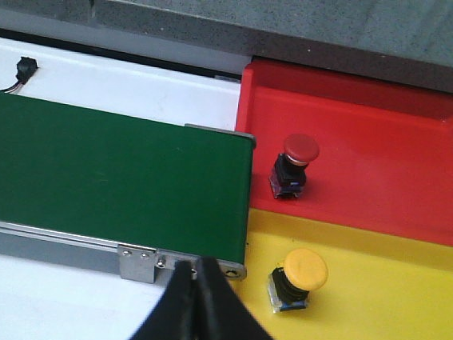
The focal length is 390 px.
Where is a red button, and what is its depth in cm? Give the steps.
Position in the image: (301, 147)
Endpoints: (285, 140), (317, 155)
Size in pixels = sqrt((317 - 285)^2 + (155 - 140)^2) = 35 px
Real size: about 3.6 cm
Depth = focal length * real size / size in pixels = 390 * 3.6 / 35 = 40.1 cm
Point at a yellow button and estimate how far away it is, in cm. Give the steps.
Position in the image: (304, 267)
Endpoints: (284, 270), (327, 270)
Size in pixels = 327 - 284 = 43 px
Real size: about 3.7 cm
Depth = focal length * real size / size in pixels = 390 * 3.7 / 43 = 33.6 cm
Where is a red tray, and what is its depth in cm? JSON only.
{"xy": [381, 174], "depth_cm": 50.0}
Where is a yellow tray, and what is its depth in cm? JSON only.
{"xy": [377, 324], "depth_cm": 38.7}
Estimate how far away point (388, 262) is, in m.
0.426
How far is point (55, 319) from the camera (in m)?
0.362
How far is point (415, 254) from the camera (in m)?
0.424
